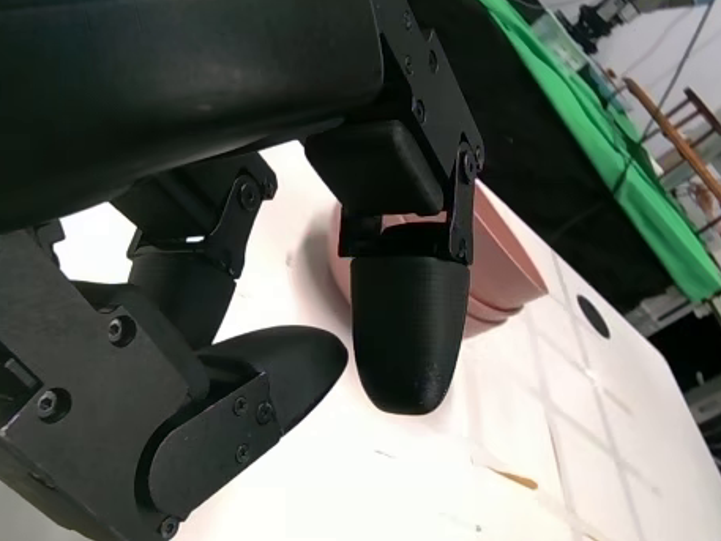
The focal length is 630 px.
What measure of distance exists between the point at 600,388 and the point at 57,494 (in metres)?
0.558

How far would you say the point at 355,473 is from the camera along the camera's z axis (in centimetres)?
26.9

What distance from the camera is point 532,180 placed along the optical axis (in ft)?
3.473

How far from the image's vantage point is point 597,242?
1.120 m

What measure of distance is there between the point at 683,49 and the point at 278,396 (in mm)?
2465

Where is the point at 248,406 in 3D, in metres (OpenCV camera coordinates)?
(-0.019, 0.024, 0.111)

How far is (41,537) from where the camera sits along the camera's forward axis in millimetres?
170

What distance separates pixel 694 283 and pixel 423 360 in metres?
1.193

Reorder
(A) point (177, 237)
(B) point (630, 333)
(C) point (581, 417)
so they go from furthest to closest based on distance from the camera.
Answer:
(B) point (630, 333) > (C) point (581, 417) > (A) point (177, 237)

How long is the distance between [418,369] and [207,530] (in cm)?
11.0

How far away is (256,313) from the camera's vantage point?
28.7 centimetres

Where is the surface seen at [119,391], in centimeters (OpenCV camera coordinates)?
(-3.3, 1.6, 8.7)

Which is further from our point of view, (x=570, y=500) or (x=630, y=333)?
(x=630, y=333)

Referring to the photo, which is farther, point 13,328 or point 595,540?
point 595,540

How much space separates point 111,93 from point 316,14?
3.3 cm

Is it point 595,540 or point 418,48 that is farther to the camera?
point 595,540

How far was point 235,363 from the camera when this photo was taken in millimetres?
115

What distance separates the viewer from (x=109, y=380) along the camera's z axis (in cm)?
8.5

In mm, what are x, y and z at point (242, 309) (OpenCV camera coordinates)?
(-52, 17, 281)

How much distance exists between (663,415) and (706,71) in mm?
2028

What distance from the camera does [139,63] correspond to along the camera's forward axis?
6.4cm

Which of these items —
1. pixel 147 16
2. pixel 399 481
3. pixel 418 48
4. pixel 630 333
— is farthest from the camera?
pixel 630 333

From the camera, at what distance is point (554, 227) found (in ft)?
3.628
